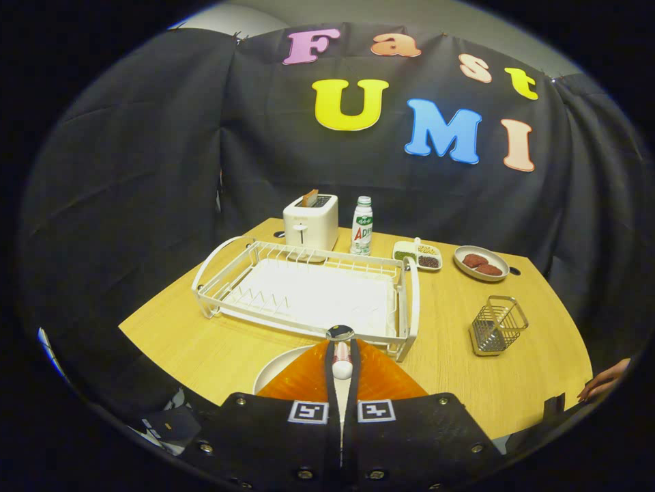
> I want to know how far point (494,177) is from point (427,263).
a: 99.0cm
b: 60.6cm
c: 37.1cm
b
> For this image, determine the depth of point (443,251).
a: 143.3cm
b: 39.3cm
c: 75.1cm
c
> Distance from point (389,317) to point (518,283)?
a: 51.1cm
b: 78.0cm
a
